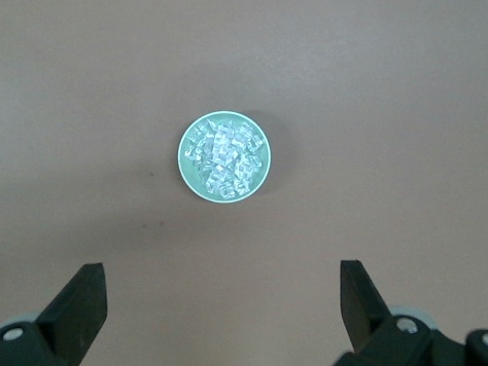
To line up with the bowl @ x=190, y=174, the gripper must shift left.
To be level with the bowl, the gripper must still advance 42.5 cm.
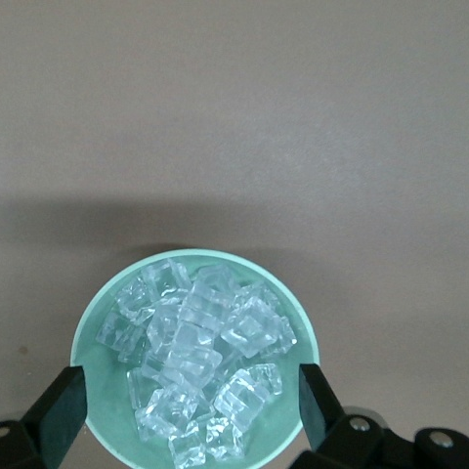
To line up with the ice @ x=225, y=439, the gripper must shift right.
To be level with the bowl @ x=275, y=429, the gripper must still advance 4.5 cm.
